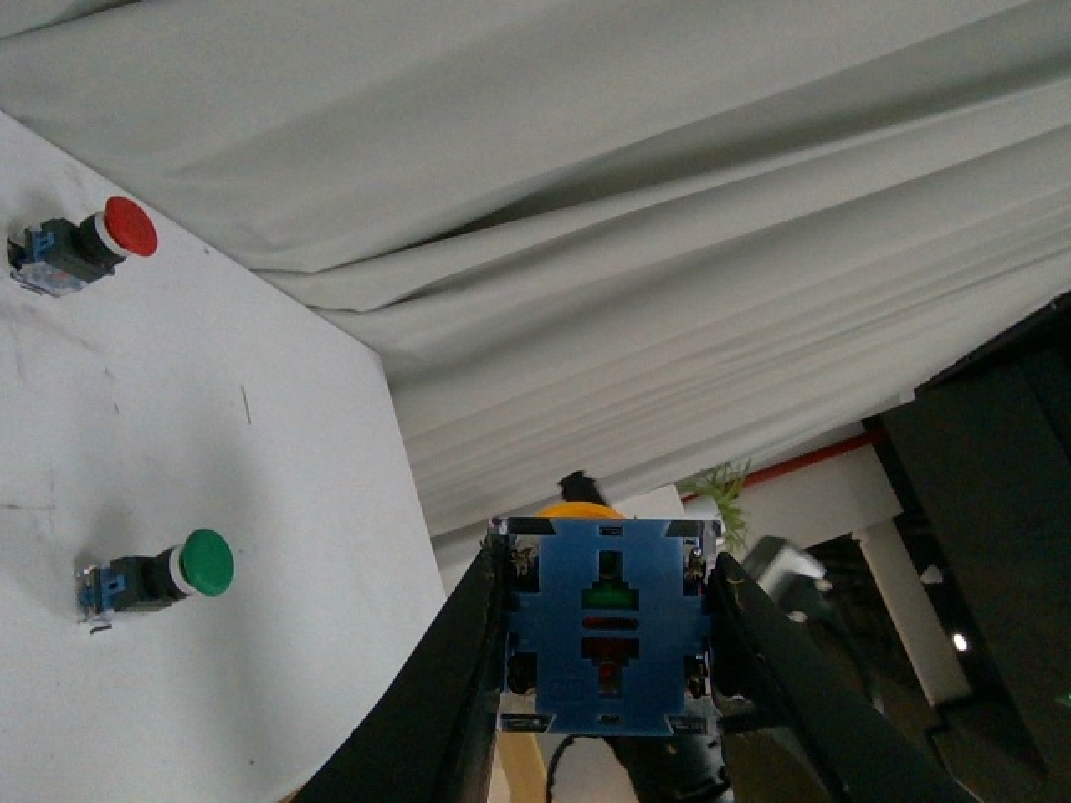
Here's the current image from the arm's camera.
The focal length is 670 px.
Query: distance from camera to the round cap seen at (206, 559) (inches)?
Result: That's 14.6 inches.
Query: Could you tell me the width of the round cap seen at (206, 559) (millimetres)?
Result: Something like 30 millimetres.
